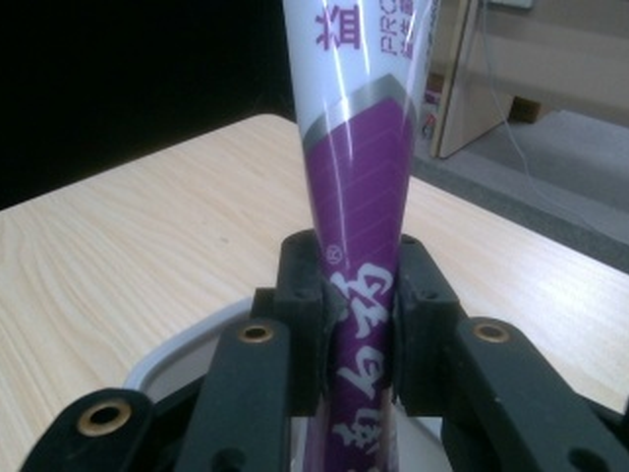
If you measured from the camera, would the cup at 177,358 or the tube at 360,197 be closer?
The tube
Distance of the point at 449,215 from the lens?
15.9 in
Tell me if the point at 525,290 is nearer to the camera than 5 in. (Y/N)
N
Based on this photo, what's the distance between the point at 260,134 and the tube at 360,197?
18.5 in
